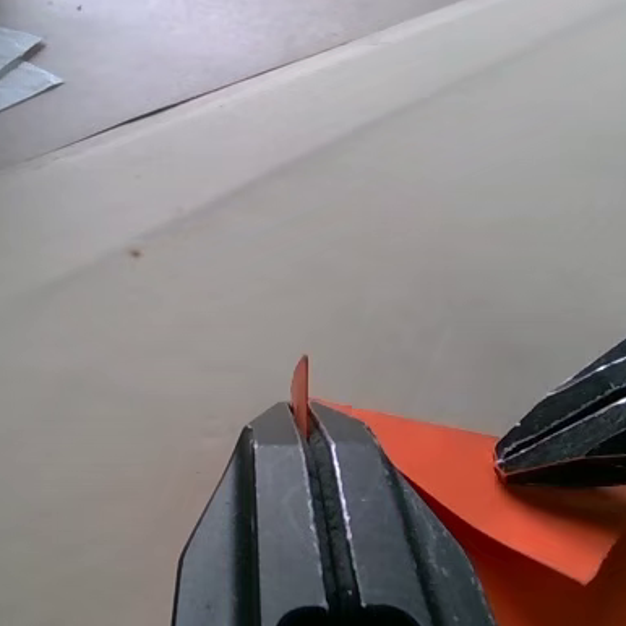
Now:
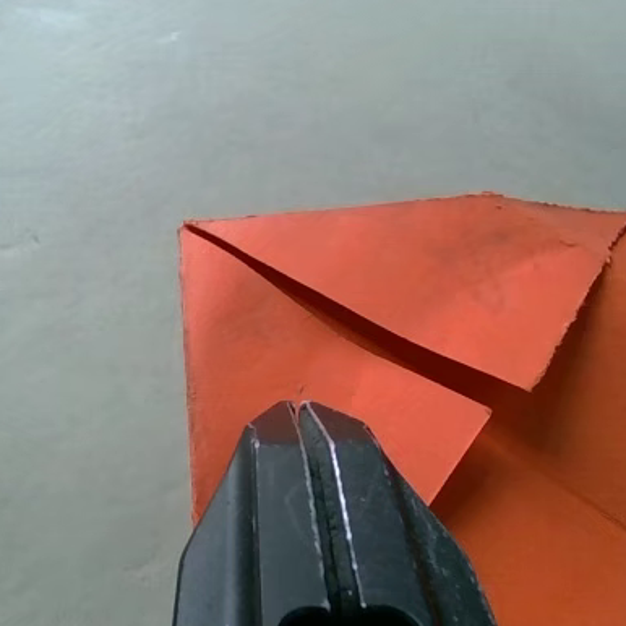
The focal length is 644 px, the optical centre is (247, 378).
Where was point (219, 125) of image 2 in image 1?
[382, 336]
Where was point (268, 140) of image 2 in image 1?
[422, 354]
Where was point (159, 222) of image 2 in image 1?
hidden
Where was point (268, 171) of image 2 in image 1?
[421, 384]
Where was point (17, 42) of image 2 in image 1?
[223, 245]
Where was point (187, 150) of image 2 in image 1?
[355, 357]
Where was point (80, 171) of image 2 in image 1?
[270, 369]
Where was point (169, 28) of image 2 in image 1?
[344, 238]
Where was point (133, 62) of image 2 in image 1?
[315, 269]
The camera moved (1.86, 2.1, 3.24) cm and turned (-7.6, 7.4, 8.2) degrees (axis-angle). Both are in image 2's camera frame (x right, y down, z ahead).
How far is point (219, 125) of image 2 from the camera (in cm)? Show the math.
Same point in image 1: (382, 336)
Lens distortion: small
Without the rotation = (382, 336) rotated by (7.6, -7.4, -8.2) degrees = (285, 238)
Disparity in y = 238 - 125 = 113 px
Pixels from centre = 238 - 378 = -140 px
Depth = (focal length * move down - pixels from centre * move ahead) / disparity = (644 * 2.1 - (-140) * 3.24) / 113 = (1352.4 - (-453.6)) / 113 = 1806 / 113 = 16.0 cm
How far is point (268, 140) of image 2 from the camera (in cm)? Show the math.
Same point in image 1: (422, 354)
Lens distortion: small
Without the rotation = (422, 354) rotated by (7.6, -7.4, -8.2) degrees = (326, 251)
Disparity in y = 251 - 140 = 111 px
Pixels from centre = 251 - 378 = -127 px
Depth = (focal length * move down - pixels from centre * move ahead) / disparity = (644 * 2.1 - (-127) * 3.24) / 111 = (1352.4 - (-411.48)) / 111 = 1763.88 / 111 = 15.9 cm
